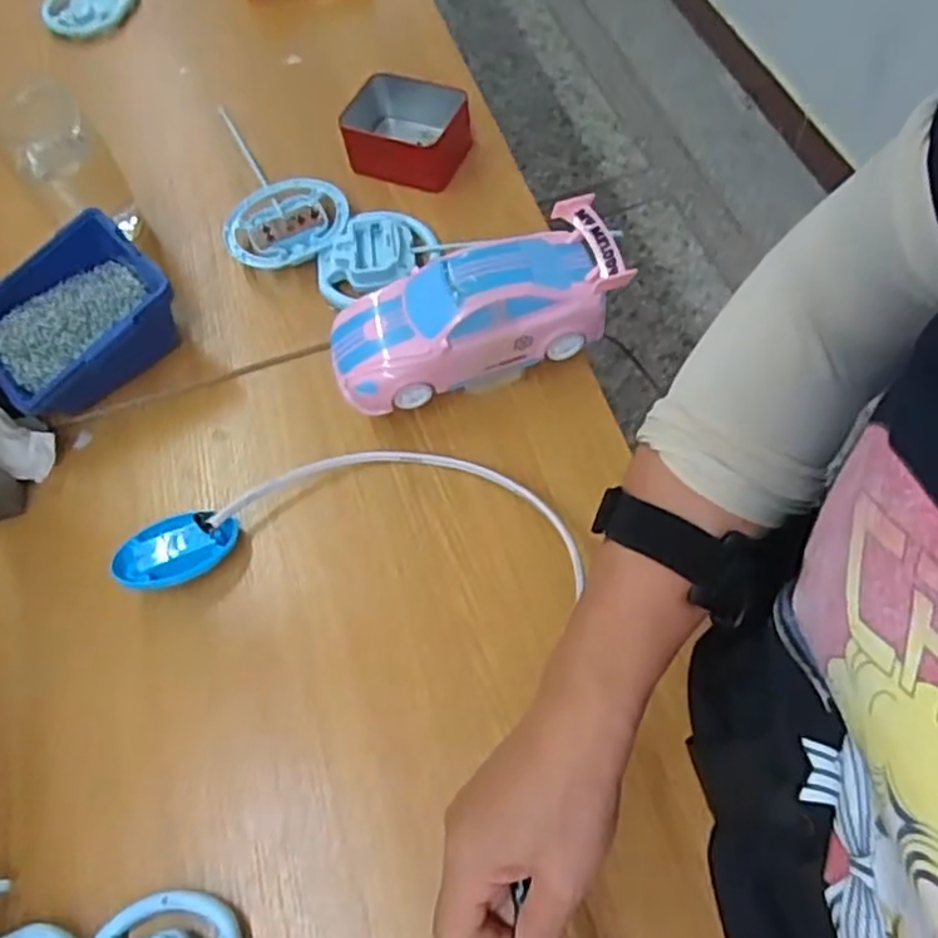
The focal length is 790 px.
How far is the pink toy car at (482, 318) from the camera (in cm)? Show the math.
Endpoints: (335, 379), (622, 254)
Real size ≈ 21.5 cm
Size in pixels = sqrt((622 - 335)^2 + (379 - 254)^2) = 313 px
Depth = focal length * real size / size in pixels = 790 * 21.5 / 313 = 54.3 cm
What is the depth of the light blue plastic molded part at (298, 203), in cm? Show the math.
Endpoints: (231, 118), (232, 257)
Real size ≈ 12.0 cm
Size in pixels = sqrt((232 - 231)^2 + (257 - 118)^2) = 139 px
Depth = focal length * real size / size in pixels = 790 * 12.0 / 139 = 68.2 cm
